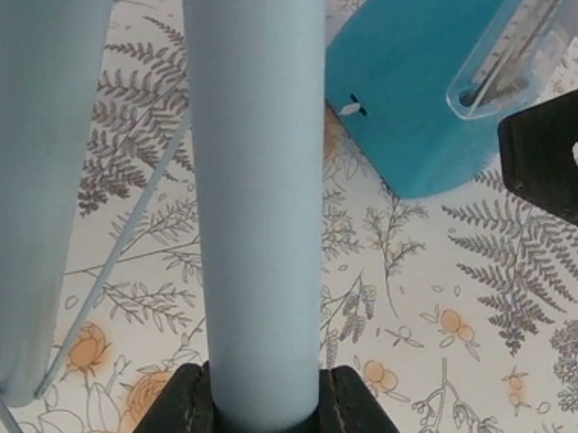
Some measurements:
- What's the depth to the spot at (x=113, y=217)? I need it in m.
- 0.314 metres
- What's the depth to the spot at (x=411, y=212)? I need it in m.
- 0.384 metres
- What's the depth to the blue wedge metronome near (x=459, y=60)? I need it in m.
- 0.330 metres
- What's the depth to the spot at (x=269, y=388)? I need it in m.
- 0.081 metres
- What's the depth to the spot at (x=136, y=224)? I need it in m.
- 0.317 metres
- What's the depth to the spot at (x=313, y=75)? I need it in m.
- 0.063 metres
